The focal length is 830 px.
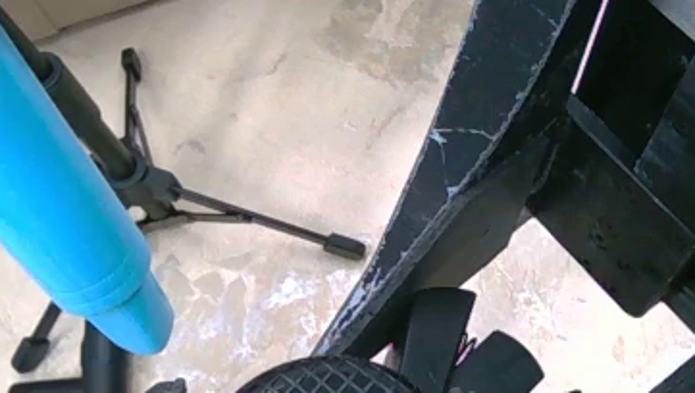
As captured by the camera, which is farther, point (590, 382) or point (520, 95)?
point (590, 382)

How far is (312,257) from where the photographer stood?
18.03 inches

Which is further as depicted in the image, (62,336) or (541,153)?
(62,336)

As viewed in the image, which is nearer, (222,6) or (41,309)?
(41,309)

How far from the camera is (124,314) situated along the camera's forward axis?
9.75 inches

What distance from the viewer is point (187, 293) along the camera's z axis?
459 millimetres

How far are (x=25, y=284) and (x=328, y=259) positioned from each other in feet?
0.57

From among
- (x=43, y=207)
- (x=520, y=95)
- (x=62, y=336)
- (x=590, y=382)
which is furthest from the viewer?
(x=62, y=336)

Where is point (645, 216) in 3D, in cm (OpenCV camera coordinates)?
(6.6, 0.5, 18.1)

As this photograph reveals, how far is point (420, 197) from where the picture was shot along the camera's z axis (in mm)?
178

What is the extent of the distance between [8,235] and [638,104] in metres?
0.15

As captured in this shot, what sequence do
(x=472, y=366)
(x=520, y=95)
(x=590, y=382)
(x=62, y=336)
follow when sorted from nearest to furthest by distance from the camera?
(x=520, y=95)
(x=472, y=366)
(x=590, y=382)
(x=62, y=336)

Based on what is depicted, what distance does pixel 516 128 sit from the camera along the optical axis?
6.61 inches

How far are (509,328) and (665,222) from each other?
259 millimetres

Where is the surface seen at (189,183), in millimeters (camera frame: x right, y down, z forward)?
(-92, -6, 487)

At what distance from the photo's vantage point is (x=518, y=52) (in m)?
0.16

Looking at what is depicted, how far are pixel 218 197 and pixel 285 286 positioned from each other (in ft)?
0.23

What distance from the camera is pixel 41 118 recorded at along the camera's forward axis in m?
0.20

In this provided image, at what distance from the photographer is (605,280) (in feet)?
0.69

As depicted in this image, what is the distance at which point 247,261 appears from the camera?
462 mm

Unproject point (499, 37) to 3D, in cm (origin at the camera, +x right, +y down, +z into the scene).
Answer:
(2.9, -3.0, 16.0)

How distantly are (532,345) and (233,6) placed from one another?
0.916 feet
